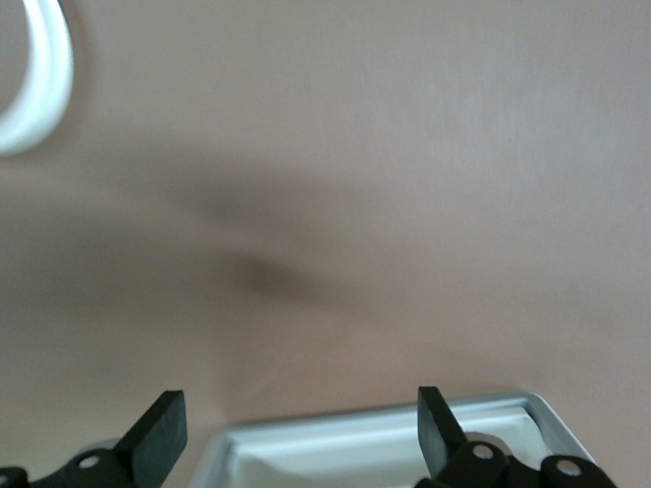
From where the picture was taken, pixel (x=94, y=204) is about 12.1 in away.
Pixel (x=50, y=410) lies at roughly 14.3 in from the camera.
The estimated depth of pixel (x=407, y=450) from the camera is 13.2 in.
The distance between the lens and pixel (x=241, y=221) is 12.1 in.
